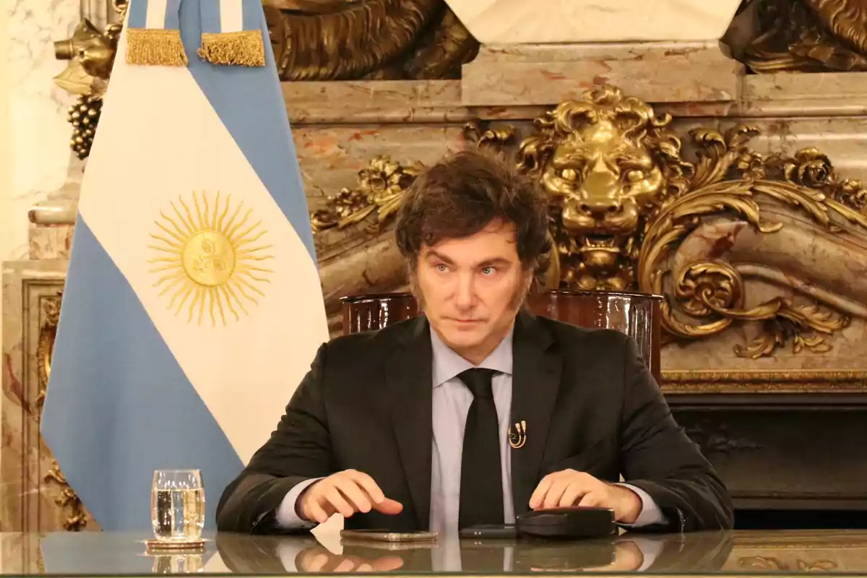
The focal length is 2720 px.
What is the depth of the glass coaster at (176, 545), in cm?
356.4
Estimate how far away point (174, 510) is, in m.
3.67
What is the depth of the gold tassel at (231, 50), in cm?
669.5
